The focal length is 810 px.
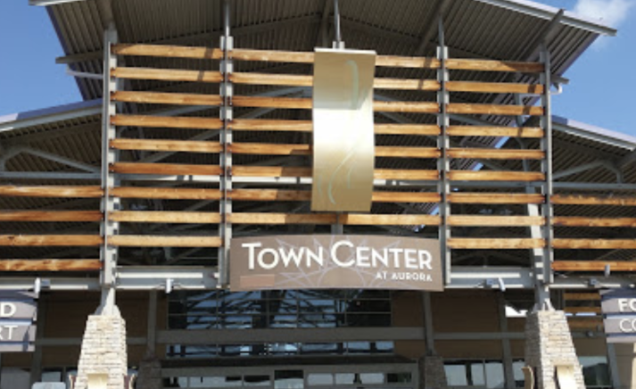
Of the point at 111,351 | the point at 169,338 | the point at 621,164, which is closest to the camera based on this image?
the point at 111,351

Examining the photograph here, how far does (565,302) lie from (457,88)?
12142 mm

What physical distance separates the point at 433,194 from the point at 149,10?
8826mm

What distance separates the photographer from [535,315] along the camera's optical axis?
2156 centimetres

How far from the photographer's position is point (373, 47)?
79.6 feet

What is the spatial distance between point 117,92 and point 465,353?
18062 mm

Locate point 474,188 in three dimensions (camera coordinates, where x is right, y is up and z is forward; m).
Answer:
(5.40, 0.20, 28.16)

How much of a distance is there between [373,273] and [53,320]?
49.4 ft

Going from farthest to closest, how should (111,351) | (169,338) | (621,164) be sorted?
(169,338) → (621,164) → (111,351)

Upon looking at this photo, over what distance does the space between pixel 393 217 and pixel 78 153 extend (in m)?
9.50

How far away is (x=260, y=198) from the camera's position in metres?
20.4

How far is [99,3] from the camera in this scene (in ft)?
65.4

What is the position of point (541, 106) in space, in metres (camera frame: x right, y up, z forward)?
(6.08, 2.39, 22.08)

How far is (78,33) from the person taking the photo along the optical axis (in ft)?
68.0

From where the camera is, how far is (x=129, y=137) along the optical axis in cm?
2421

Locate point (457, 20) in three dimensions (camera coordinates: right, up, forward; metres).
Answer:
(3.89, 4.85, 22.65)

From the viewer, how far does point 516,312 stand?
32.4 m

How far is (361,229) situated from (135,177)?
1048 cm

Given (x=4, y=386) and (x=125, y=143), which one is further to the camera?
(x=4, y=386)

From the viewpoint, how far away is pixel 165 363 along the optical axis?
28.8 m

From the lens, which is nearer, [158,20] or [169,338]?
[158,20]

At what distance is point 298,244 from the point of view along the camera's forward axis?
20.1 m

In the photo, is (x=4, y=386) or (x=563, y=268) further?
(x=4, y=386)
